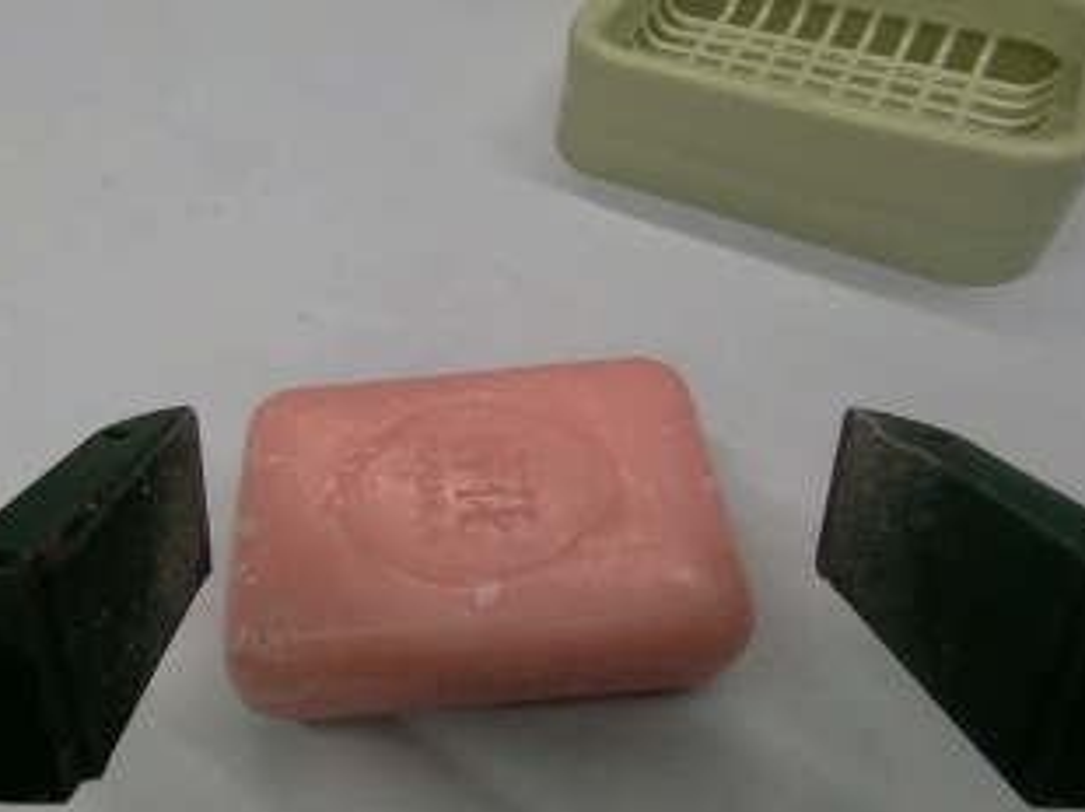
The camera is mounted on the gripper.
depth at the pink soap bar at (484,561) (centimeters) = 11.3
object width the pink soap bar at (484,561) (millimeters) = 54
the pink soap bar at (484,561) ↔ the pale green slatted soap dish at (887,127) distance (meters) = 0.129
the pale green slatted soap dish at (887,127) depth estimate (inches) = 6.3
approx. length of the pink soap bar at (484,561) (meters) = 0.076
